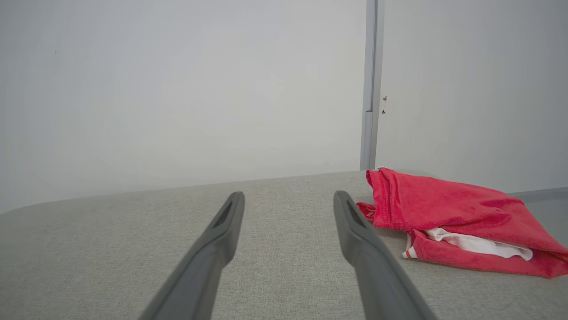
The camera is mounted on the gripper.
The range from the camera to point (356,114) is 61.8 centimeters.
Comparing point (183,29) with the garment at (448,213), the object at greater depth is point (183,29).
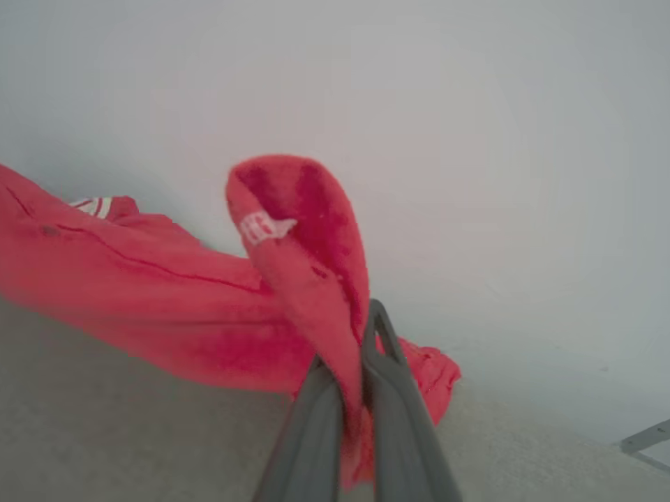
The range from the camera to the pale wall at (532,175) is 28.1 centimeters.
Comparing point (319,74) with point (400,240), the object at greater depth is point (400,240).
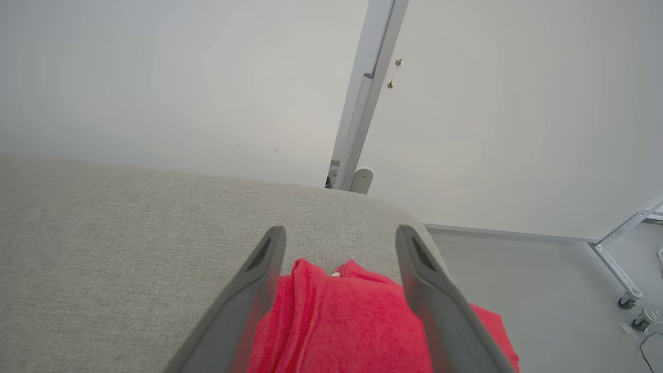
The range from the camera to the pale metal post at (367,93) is 47.5 centimeters.
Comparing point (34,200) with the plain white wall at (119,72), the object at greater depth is the plain white wall at (119,72).
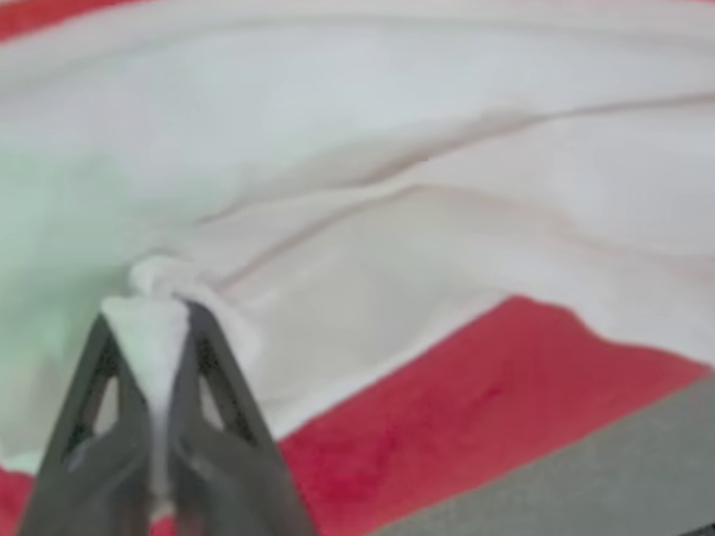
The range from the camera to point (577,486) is 21.3 centimeters.
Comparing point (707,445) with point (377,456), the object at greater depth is point (707,445).
